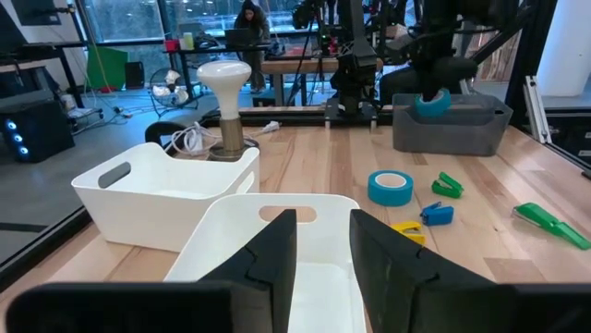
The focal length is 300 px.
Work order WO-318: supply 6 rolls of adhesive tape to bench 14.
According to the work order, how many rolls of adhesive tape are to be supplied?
The work order specifies 6 rolls of adhesive tape.
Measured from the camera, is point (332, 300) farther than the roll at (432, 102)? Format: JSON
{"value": false}
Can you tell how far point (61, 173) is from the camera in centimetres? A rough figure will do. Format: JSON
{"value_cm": 255}
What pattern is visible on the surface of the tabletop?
The tabletop displays a wood-grain pattern of light and darker strips.
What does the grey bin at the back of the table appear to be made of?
The grey bin appears to be made of plastic.
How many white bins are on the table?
There are two white bins on the table.
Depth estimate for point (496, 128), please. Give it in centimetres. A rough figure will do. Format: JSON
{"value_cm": 51}
